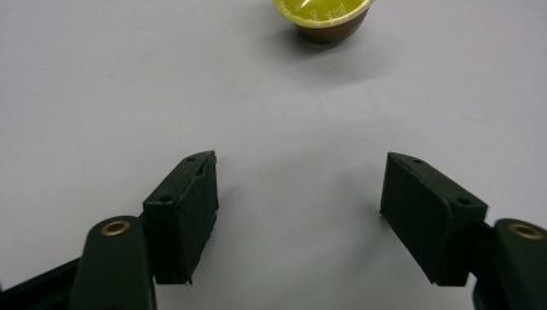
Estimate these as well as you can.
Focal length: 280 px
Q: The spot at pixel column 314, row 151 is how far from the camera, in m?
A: The spot at pixel column 314, row 151 lies at roughly 0.167 m from the camera.
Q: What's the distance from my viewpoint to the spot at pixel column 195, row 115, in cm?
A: The estimated depth of the spot at pixel column 195, row 115 from the camera is 18.2 cm.
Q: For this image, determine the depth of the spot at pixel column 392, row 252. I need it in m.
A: The camera is separated from the spot at pixel column 392, row 252 by 0.139 m.
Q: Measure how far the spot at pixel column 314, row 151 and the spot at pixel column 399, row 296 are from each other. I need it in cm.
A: The Euclidean distance from the spot at pixel column 314, row 151 to the spot at pixel column 399, row 296 measures 8.5 cm.
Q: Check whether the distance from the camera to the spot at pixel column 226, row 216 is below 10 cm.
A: Nope
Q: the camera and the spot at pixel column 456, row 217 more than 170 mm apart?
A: Nope
